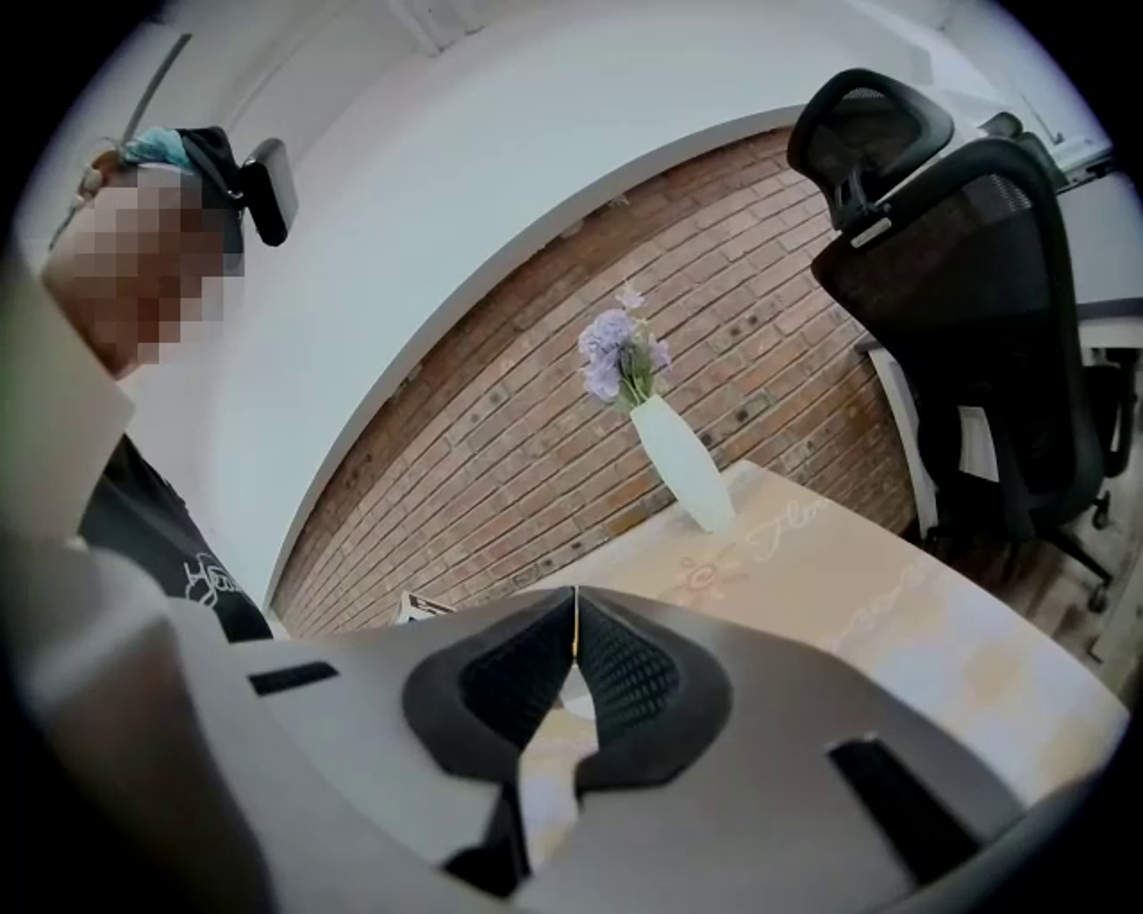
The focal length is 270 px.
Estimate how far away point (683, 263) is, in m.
0.58
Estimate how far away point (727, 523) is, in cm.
34.8
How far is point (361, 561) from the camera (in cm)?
96.7
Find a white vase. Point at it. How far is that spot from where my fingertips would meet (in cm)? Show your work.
Where the fingertips would meet: at (558, 583), depth ≈ 10.7 cm
White vase: at (675, 452), depth ≈ 34.4 cm
Ahead = object depth - fingertip depth = 34.4 - 10.7 = 23.7 cm
Right of the fingertips ≈ 14.1 cm
Down from the fingertips ≈ -5.8 cm
Straight-line distance = sqrt(ahead^2 + right^2 + down^2) = sqrt(23.7^2 + 14.1^2 + (-5.8)^2) = 28.2 cm
